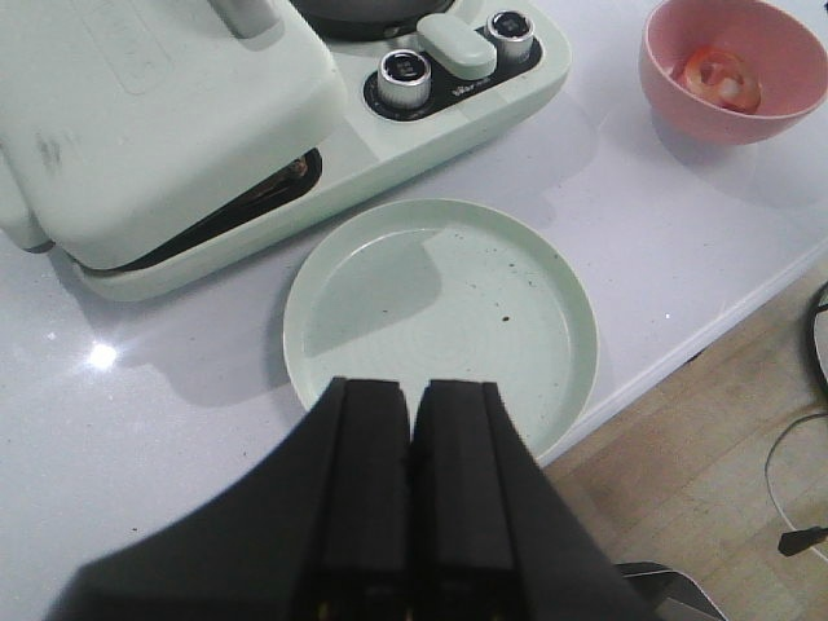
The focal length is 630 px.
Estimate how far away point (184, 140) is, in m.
0.305
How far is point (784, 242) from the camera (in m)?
0.445
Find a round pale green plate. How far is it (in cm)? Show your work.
Location: (421, 291)
Endpoints: (293, 284), (596, 351)
Size in pixels = √((596 − 293)² + (351 − 284)²) = 310 px
Physical size ≈ 18.4 cm
Depth = focal length × physical size / size in pixels = 630 × 18.4 / 310 = 37.4 cm
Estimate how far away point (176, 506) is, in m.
0.334
